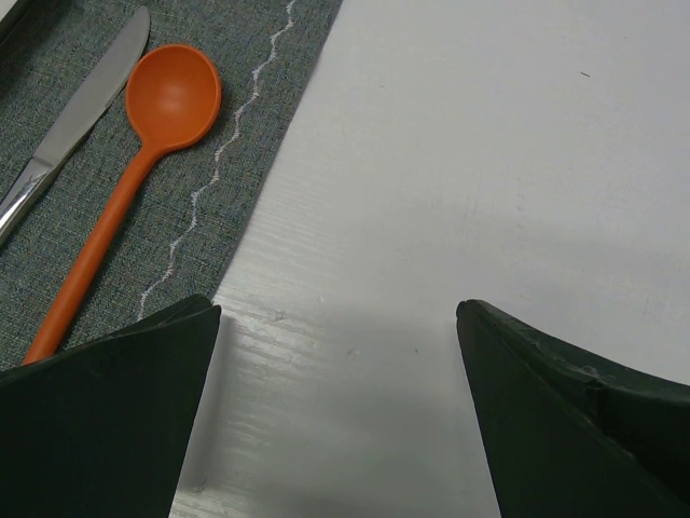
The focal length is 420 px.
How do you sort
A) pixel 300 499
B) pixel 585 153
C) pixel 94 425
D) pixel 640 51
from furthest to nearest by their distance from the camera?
1. pixel 640 51
2. pixel 585 153
3. pixel 300 499
4. pixel 94 425

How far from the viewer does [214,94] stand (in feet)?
0.591

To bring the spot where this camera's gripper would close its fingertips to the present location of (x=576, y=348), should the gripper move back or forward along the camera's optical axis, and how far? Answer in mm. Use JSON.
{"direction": "back", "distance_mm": 52}

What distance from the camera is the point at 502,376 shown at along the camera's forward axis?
0.109 m

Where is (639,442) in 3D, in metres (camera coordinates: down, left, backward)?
(0.027, -0.042, -0.060)

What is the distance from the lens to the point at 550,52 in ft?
0.722

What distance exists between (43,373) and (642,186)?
0.239 m

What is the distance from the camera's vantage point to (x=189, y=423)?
126 mm

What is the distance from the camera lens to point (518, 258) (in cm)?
18.3

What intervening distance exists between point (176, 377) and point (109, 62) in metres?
0.158

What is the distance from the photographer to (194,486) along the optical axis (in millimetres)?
147

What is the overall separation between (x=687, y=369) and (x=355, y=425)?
141mm

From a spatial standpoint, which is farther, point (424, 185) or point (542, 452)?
point (424, 185)

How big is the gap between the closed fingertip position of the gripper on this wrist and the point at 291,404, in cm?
4.1

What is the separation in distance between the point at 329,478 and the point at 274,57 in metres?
0.184

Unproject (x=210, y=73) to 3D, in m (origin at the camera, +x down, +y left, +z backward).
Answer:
(-0.078, 0.056, -0.180)

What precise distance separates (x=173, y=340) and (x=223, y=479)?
0.217ft

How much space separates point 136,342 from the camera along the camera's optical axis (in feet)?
0.327

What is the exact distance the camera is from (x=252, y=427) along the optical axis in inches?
6.07

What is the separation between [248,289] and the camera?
0.169 m

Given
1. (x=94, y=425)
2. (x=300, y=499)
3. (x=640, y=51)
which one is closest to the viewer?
(x=94, y=425)

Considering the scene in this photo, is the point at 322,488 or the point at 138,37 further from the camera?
the point at 138,37

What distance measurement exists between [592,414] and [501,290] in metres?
0.111

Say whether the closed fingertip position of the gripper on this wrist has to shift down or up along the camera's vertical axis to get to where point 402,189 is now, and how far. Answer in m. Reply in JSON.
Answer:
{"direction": "up", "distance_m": 0.048}

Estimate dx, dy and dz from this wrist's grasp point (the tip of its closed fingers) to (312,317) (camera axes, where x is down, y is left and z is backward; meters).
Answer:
(0.006, 0.009, -0.019)

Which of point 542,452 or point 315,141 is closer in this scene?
point 542,452

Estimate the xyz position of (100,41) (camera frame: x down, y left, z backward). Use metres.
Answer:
(-0.101, 0.114, -0.197)
